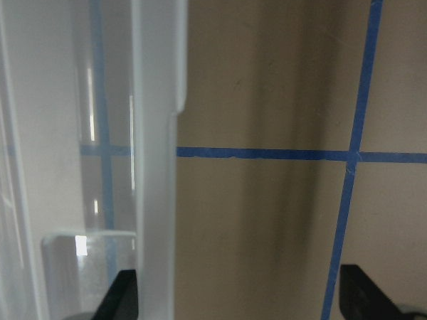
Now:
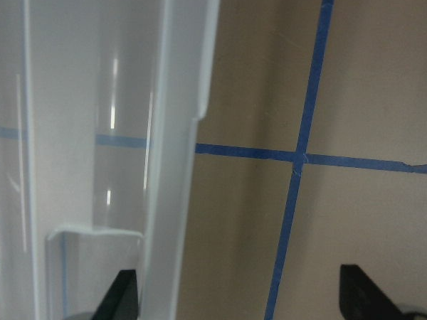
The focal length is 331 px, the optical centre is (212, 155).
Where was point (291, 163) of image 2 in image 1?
[344, 163]
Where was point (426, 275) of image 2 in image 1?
out of view
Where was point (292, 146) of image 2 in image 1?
[345, 146]
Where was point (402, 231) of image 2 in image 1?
out of view
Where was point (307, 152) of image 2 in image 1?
[361, 150]
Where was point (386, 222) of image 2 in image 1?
out of view
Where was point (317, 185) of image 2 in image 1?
[371, 183]
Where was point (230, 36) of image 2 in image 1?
[281, 40]
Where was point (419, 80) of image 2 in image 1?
out of view
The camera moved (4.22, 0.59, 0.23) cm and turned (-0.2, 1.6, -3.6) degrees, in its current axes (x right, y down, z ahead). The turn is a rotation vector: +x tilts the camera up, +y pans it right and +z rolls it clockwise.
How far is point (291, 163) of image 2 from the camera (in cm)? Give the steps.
Match in image 1: (344, 163)
Lens distortion: small
Without the rotation = (344, 163) rotated by (0.2, -1.6, 3.6) degrees = (333, 170)
Shift in x = 333 - 291 = 42 px
Pixels from centre = 333 - 212 = 121 px
Depth = (focal length × move right - pixels from centre × move ahead) / shift = (331 × 4.22 - 121 × 0.23) / 42 = (1396.82 - 27.83) / 42 = 1368.99 / 42 = 32.6 cm
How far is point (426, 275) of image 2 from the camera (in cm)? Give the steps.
Match in image 1: out of view, so can't triangulate
Depth by eye ≈ 36.4 cm
